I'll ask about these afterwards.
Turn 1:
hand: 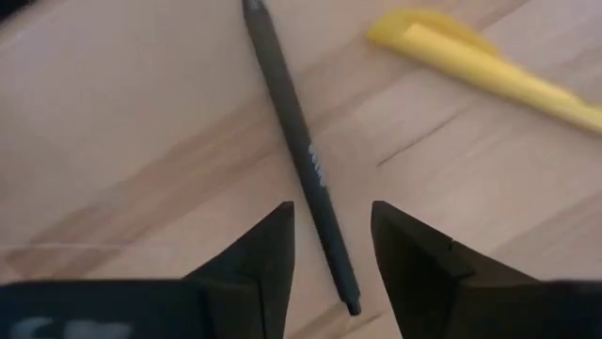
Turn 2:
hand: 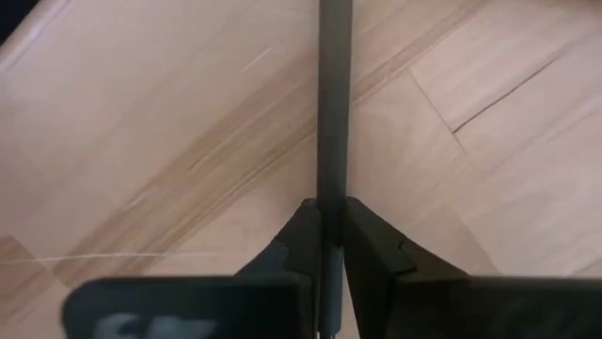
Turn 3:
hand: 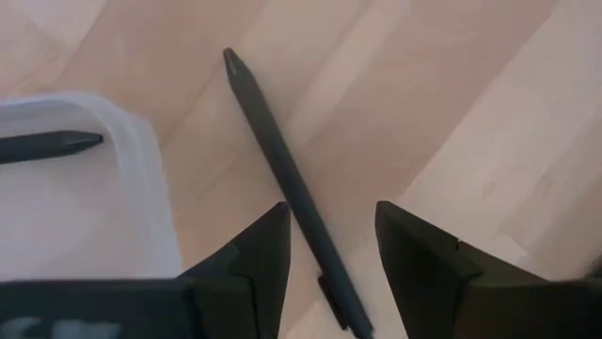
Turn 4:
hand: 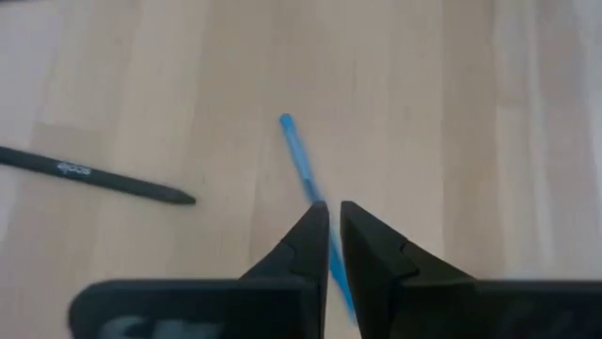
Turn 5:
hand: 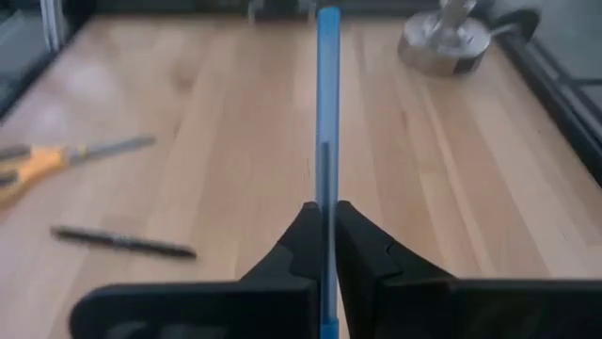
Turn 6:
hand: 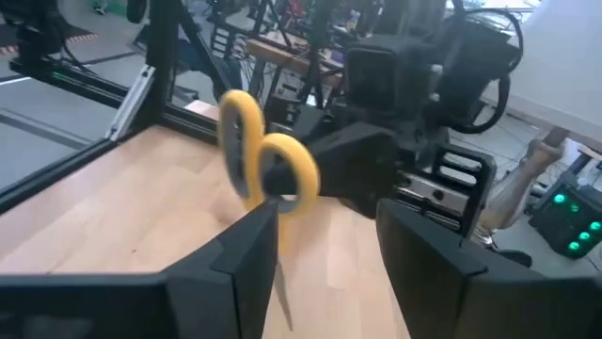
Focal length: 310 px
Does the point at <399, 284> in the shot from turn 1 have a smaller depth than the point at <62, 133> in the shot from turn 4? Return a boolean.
True
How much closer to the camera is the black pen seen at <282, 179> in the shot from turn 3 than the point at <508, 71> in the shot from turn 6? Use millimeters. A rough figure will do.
112 mm.
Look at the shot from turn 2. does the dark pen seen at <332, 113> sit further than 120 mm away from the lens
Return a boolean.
False
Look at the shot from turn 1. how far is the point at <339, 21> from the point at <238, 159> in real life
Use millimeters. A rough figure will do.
About 63 mm.
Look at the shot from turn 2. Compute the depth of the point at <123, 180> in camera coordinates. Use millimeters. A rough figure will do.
About 97 mm.
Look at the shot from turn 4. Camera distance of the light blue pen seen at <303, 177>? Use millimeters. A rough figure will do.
About 209 mm.
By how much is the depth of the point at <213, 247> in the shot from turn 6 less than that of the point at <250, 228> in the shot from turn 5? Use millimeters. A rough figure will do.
226 mm.
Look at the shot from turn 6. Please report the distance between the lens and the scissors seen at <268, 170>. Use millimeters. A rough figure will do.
About 166 mm.
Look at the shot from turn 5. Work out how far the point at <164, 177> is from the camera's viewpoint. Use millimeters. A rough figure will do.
About 333 mm.
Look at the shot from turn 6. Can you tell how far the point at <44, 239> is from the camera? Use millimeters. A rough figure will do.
About 317 mm.
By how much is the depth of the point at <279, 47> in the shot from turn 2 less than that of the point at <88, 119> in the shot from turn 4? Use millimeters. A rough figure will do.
110 mm.
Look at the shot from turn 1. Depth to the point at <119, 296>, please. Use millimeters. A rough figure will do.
About 35 mm.
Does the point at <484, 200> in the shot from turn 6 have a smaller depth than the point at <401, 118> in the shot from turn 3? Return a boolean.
False
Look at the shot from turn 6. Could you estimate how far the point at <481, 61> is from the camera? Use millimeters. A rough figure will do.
About 232 mm.
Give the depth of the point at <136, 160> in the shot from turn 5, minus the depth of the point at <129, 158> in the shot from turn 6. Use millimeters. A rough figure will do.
-130 mm.
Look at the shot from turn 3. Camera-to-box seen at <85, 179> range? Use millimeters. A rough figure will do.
About 116 mm.
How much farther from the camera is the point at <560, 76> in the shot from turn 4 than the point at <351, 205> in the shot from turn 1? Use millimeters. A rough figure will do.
144 mm.
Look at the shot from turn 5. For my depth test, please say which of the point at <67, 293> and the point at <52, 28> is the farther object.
The point at <52, 28>.
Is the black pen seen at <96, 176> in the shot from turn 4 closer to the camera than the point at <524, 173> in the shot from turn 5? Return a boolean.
True
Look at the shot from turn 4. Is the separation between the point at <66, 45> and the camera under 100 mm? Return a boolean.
False
